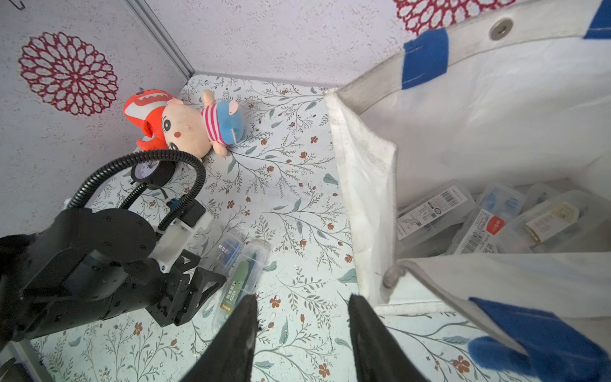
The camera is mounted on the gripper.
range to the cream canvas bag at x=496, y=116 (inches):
9.2
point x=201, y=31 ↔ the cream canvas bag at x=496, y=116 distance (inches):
27.2
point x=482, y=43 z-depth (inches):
7.1
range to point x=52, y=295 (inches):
6.9
